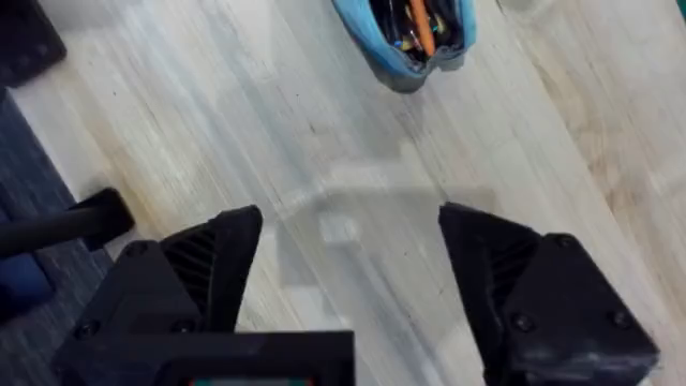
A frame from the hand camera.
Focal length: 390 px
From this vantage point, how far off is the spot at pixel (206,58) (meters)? 0.374 m.
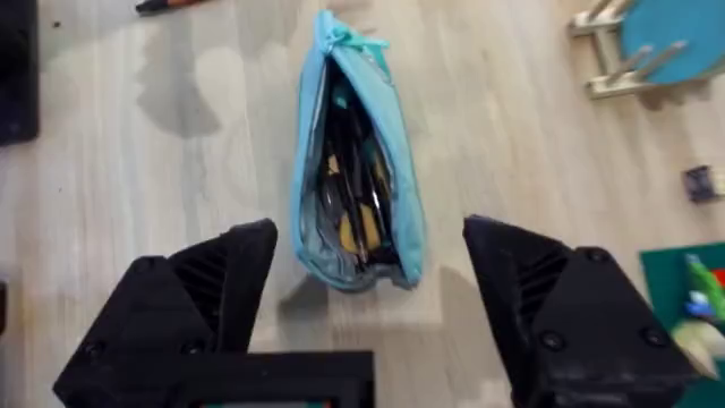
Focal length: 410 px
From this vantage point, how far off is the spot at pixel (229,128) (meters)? 0.392 m.
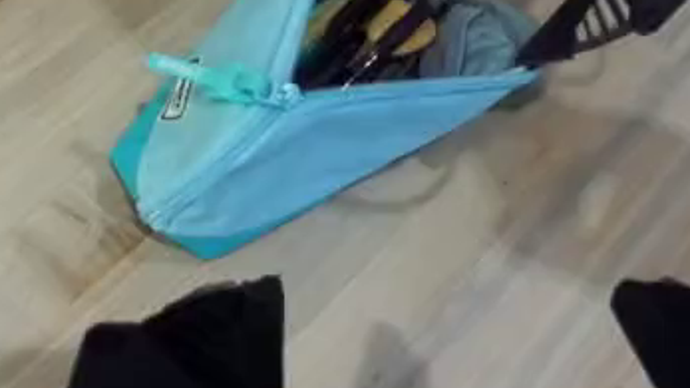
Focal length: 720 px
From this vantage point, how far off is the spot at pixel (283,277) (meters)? 0.386 m.
